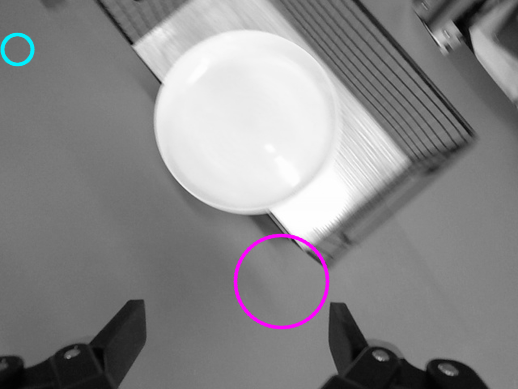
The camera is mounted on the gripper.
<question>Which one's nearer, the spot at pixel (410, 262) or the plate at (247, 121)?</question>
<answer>It's the plate at (247, 121).</answer>
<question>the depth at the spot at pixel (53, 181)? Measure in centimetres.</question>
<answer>Close to 48.6 centimetres.</answer>
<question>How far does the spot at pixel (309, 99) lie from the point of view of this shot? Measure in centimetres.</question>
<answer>32.6 centimetres or so.</answer>
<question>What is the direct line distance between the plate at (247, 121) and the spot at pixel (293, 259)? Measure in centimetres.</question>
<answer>It comes to 24.1 centimetres.</answer>
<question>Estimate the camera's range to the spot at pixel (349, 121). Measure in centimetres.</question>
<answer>I'd say 33.2 centimetres.</answer>
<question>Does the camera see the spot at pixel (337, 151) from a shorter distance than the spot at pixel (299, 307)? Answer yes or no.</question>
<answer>yes</answer>
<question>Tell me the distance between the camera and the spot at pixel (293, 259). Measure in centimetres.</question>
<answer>Estimated at 48.2 centimetres.</answer>
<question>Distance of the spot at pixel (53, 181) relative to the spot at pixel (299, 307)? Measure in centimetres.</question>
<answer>They're about 43.0 centimetres apart.</answer>
